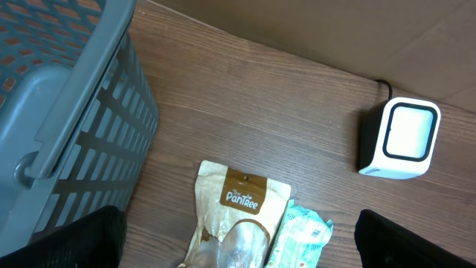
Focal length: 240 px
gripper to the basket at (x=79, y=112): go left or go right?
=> left
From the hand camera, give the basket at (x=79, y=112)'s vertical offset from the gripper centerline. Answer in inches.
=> 1.0 up
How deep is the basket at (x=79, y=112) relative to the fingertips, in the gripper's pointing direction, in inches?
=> 2.2
